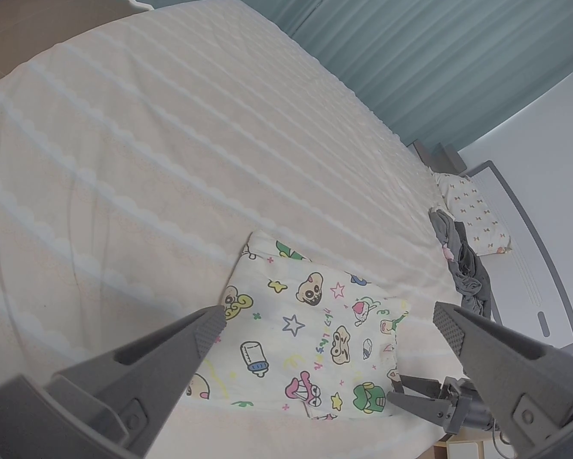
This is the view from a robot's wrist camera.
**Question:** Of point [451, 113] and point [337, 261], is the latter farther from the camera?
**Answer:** no

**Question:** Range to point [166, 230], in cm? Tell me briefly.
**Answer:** 24.9 cm, roughly.

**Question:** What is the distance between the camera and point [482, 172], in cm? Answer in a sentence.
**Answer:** I'd estimate 130.3 cm.

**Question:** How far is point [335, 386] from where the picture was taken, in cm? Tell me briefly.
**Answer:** Approximately 25.3 cm.

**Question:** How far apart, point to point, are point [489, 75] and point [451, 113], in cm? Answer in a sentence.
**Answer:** That's roughly 42.3 cm.

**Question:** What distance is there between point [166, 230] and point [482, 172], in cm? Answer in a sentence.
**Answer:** It comes to 202.2 cm.

